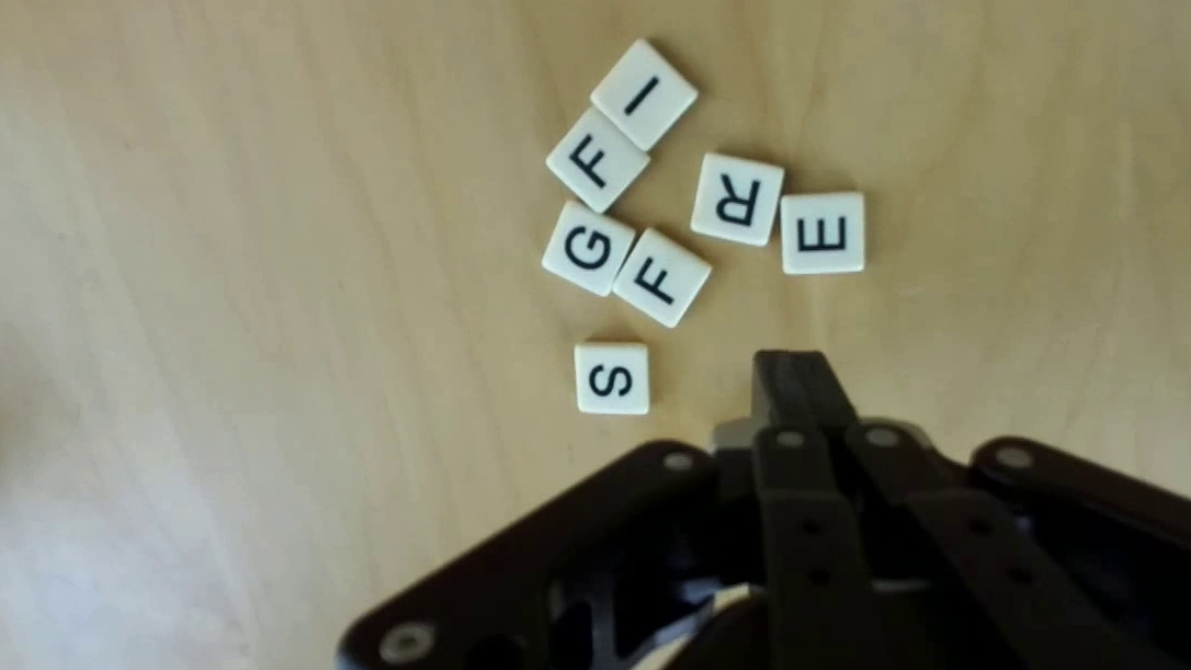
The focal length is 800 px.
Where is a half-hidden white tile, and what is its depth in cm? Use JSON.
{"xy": [642, 93], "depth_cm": 18.4}
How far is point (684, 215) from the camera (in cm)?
19.5
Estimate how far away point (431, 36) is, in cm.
19.4
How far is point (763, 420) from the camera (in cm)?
14.6
